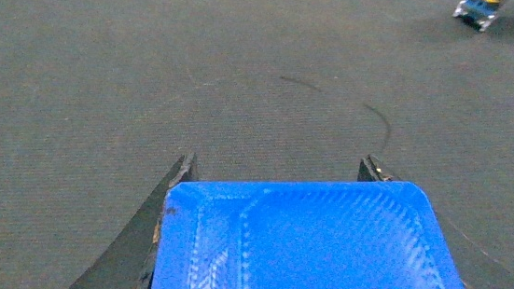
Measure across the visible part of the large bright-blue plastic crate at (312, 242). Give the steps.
True size ≈ 4.9 cm
Edges: (160, 242), (444, 242)
Size in the image = 444 - 160 = 284 px
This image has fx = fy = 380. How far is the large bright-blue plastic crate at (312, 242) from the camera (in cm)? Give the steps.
Distance from the camera = focal length · true size / size in the image = 380 · 4.9 / 284 = 6.6 cm
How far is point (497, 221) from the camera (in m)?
0.236
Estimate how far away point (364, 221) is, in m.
0.067
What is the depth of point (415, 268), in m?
0.066
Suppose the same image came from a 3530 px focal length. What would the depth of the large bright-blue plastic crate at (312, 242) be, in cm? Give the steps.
Distance from the camera = focal length · true size / size in the image = 3530 · 4.9 / 284 = 60.9 cm
